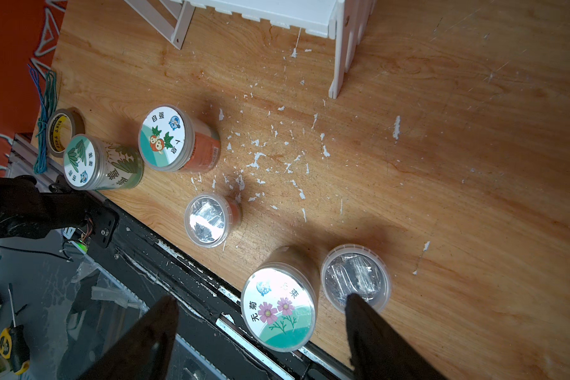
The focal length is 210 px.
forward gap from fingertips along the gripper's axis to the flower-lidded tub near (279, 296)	92 millimeters
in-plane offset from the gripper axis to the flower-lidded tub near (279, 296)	20 millimeters right, 113 millimeters down
